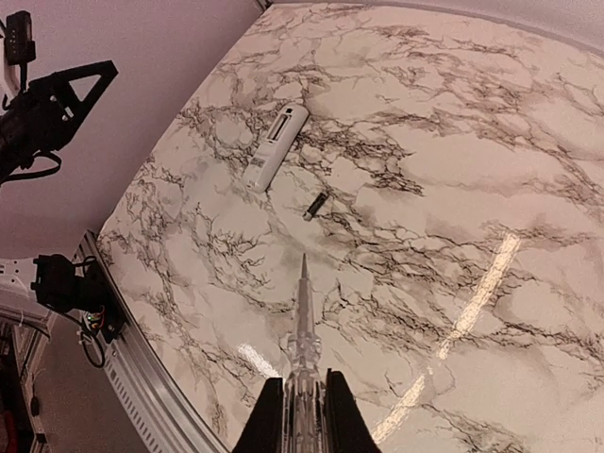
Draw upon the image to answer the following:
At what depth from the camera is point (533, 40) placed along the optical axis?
0.33m

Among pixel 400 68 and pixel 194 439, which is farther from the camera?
pixel 400 68

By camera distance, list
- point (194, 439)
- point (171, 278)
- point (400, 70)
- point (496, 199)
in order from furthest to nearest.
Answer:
point (171, 278)
point (400, 70)
point (194, 439)
point (496, 199)

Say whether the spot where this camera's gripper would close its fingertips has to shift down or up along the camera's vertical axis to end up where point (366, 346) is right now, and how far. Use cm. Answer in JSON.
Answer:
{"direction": "down", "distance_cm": 7.3}

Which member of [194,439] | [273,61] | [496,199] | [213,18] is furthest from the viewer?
[213,18]

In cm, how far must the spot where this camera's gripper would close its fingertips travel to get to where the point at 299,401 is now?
1.4

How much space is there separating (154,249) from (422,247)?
0.42 m

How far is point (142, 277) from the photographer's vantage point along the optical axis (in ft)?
1.68

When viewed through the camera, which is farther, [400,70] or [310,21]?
[310,21]

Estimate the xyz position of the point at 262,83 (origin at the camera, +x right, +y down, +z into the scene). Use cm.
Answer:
(-5.7, -25.3, 54.8)

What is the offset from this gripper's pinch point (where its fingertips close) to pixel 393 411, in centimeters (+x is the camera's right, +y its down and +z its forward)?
(9.3, 13.1, 17.6)

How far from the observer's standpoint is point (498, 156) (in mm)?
308

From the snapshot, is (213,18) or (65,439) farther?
(213,18)

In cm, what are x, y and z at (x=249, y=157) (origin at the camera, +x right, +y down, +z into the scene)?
(-6.9, -10.3, 49.0)

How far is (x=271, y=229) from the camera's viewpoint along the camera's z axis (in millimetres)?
417

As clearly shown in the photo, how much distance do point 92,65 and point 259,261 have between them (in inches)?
11.59

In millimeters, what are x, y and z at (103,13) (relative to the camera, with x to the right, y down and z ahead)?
(-392, -430, 489)

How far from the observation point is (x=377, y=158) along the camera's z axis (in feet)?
1.25

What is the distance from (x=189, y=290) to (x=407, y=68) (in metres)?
0.45

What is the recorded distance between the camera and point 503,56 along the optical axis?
13.48 inches

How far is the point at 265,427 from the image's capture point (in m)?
0.06

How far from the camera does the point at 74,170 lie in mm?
602

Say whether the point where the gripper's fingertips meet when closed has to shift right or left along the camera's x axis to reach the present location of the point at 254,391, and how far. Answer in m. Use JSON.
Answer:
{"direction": "left", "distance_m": 0.049}

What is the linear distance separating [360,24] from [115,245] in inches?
24.80

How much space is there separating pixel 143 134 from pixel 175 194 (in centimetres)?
25.5

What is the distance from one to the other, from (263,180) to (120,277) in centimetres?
34.3

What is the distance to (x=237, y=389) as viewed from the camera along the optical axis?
0.36 meters
